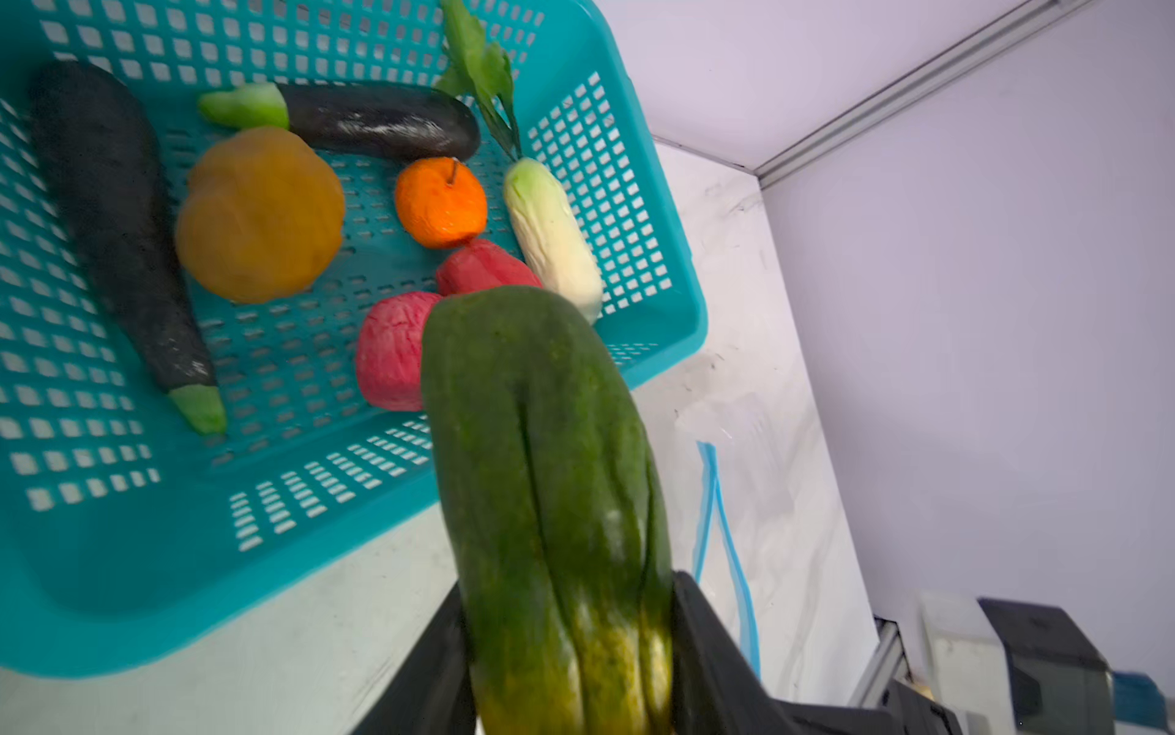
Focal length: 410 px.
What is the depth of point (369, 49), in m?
0.253
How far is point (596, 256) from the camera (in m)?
0.353
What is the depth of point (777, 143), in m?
0.655
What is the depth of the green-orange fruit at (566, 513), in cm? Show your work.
Actual span ≈ 4.1 cm
Opposite edges: (448, 534), (661, 497)
Span in the image = √((661 − 448)² + (534 − 497)²) = 216 px
Distance from the camera = focal length × actual span / span in the image = 410 × 4.1 / 216 = 7.8 cm
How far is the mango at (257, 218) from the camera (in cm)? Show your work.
Actual span ≈ 7.8 cm
Opposite edges: (199, 281), (317, 155)
Span in the image = √((317 − 199)² + (281 − 155)²) = 173 px
Distance from the camera = focal length × actual span / span in the image = 410 × 7.8 / 173 = 18.5 cm
